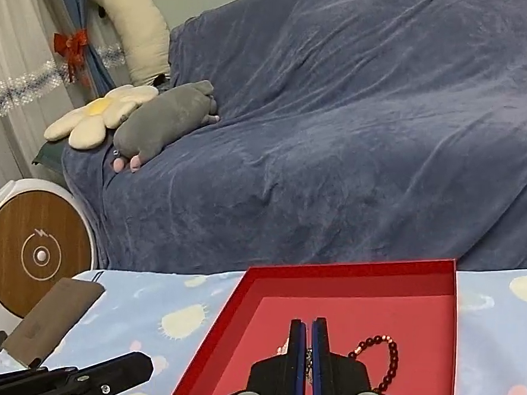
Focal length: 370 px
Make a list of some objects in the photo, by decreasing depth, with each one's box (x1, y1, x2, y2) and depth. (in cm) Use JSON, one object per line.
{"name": "gray plush toy", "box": [113, 80, 219, 172], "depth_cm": 121.8}
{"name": "brown phone case", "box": [2, 278, 105, 368], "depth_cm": 49.3}

